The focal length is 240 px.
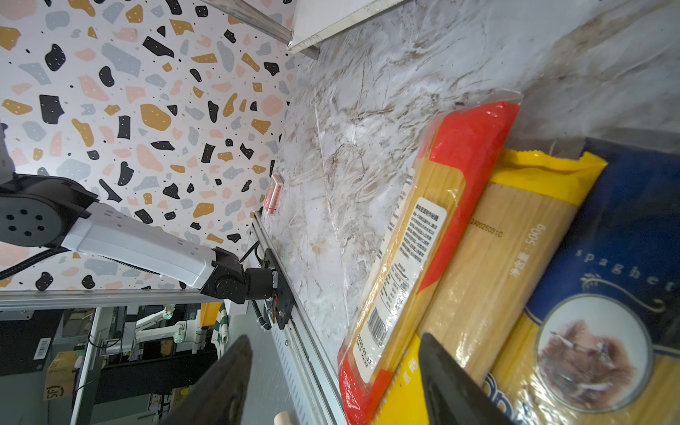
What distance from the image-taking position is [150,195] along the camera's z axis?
2.135ft

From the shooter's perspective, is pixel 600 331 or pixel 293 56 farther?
pixel 293 56

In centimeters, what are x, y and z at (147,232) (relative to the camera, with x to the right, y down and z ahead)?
(-30.5, 3.5, 38.7)

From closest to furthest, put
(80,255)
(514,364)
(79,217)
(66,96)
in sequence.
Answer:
1. (514,364)
2. (79,217)
3. (66,96)
4. (80,255)

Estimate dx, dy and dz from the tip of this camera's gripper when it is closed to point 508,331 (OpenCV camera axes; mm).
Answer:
(111, 22, 57)

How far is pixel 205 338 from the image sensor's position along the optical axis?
50.50 inches

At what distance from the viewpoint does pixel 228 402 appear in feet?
0.246

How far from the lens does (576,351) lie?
0.122m

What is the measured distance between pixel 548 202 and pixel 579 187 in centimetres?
1.5

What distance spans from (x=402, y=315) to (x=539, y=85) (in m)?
0.196

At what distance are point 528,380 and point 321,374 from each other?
0.284m

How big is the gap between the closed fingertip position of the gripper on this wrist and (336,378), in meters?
0.278

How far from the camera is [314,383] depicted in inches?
14.19

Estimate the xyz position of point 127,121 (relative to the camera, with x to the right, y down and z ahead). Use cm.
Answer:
(-50.6, -20.2, 58.2)

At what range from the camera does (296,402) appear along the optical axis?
15.28 inches

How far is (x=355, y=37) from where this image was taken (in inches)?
16.28

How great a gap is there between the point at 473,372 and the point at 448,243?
0.081m

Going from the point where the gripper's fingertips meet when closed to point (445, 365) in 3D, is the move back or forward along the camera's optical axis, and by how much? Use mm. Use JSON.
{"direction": "back", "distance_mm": 19}

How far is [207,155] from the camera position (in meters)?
0.680

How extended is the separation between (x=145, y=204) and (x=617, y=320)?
0.851 metres

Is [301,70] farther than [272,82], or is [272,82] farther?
[272,82]

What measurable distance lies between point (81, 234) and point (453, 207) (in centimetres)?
46.4

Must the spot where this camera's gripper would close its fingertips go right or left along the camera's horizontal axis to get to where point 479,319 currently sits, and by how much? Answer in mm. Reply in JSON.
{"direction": "right", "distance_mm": 99}

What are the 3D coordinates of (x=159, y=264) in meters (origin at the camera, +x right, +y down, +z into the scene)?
(-0.289, 0.084, 0.391)

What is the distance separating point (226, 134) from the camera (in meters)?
0.684

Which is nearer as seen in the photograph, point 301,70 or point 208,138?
point 301,70

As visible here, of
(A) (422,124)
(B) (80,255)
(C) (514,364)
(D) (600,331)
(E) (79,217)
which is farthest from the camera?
(B) (80,255)
